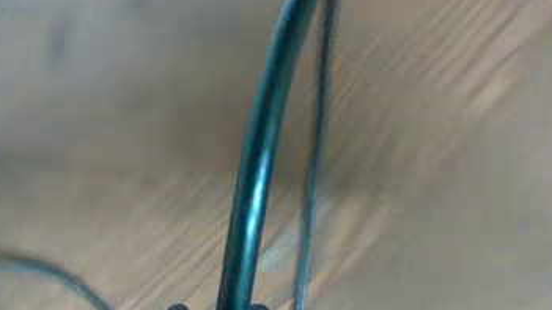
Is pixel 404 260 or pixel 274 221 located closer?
pixel 274 221

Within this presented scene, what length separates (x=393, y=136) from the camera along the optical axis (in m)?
0.463

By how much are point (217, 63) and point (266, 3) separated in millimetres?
90

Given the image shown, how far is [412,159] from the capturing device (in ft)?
1.508

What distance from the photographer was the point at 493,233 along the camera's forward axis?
1.504 feet

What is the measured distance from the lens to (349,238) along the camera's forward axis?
400 mm

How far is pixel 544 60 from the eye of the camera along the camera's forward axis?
597mm

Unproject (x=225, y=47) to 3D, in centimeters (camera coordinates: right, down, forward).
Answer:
(-4.4, -9.1, 43.3)

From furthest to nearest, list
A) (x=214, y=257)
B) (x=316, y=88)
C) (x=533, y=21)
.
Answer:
(x=533, y=21), (x=316, y=88), (x=214, y=257)

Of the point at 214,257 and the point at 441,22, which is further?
the point at 441,22

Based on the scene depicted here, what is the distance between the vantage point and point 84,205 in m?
0.331

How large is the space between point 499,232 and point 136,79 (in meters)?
0.332

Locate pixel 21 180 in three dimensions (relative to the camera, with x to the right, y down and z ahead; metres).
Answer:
(-0.168, 0.017, 0.321)

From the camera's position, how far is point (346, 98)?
461 millimetres

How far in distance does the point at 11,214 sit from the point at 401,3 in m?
0.428

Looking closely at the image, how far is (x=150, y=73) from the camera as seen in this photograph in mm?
394

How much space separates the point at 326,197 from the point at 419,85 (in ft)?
0.551

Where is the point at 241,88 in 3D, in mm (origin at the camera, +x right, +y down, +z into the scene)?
(-30, -54, 422)

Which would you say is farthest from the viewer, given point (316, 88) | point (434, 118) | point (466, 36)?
point (466, 36)

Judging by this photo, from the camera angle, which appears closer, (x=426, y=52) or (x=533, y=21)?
(x=426, y=52)

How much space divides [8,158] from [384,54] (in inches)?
13.70

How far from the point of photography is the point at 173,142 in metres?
0.376

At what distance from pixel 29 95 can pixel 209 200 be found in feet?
0.492
